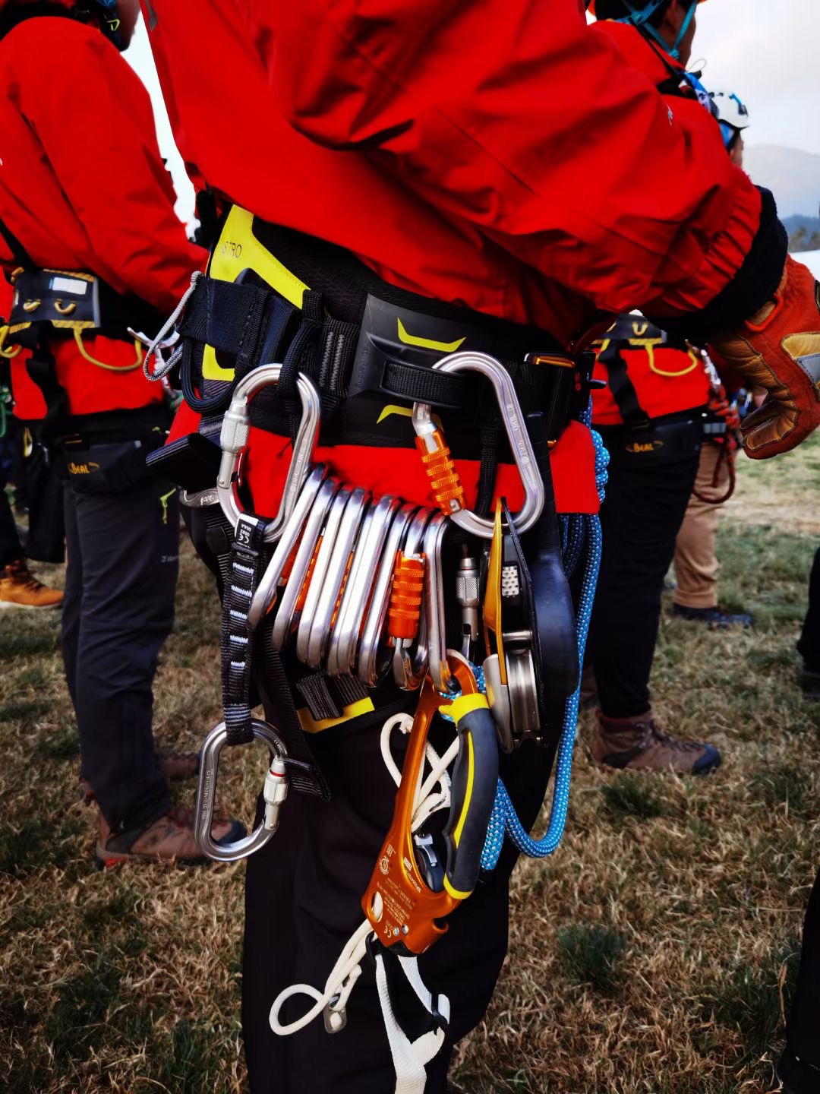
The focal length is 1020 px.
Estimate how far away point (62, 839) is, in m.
2.35
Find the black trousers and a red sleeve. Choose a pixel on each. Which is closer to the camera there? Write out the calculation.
Black trousers: pixel (118, 638), depth ~ 215.2 cm
Red sleeve: pixel (109, 161), depth ~ 184.7 cm
Compare the depths: 184.7 < 215.2
Answer: red sleeve
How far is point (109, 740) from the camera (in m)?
2.17
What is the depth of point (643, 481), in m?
2.47
